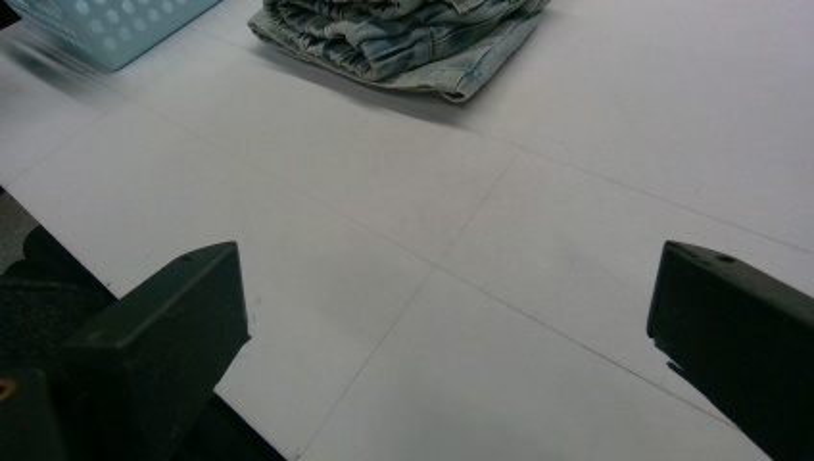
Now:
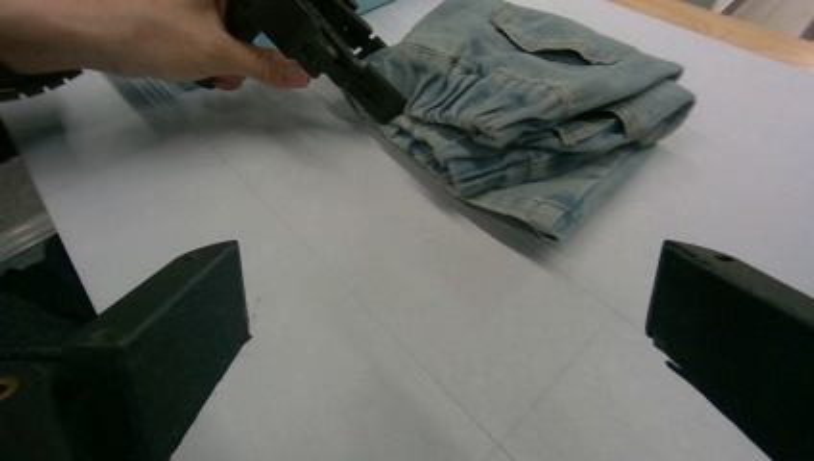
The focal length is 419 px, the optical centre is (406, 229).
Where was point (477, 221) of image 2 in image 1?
[396, 109]
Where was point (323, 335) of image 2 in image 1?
[277, 224]
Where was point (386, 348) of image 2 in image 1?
[332, 220]
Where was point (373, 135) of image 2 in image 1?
[294, 64]
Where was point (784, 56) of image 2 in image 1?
out of view
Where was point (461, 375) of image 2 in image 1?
[398, 224]
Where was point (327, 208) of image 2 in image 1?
[263, 130]
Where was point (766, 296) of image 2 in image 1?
on the gripper
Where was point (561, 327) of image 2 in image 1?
[478, 169]
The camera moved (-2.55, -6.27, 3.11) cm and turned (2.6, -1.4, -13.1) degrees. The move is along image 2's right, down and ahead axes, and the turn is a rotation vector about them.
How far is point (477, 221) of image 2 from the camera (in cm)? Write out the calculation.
Match in image 1: (396, 109)
Lens distortion: small
Corrected for the turn = (396, 109) rotated by (-2.6, 1.4, 13.1) degrees = (431, 131)
Shift in y = 131 - 221 = -90 px
Pixels from centre = 131 - 229 = -98 px
Depth = (focal length * move down - pixels from centre * move ahead) / shift = (419 * (-6.27) - (-98) * 3.11) / (-90) = (-2627.13 - (-304.78)) / (-90) = -2322.35 / (-90) = 25.8 cm
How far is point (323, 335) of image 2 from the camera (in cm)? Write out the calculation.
Match in image 1: (277, 224)
Lens distortion: small
Corrected for the turn = (277, 224) rotated by (-2.6, 1.4, 13.1) degrees = (290, 215)
Shift in y = 215 - 335 = -120 px
Pixels from centre = 215 - 229 = -14 px
Depth = (focal length * move down - pixels from centre * move ahead) / shift = (419 * (-6.27) - (-14) * 3.11) / (-120) = (-2627.13 - (-43.54)) / (-120) = -2583.59 / (-120) = 21.5 cm
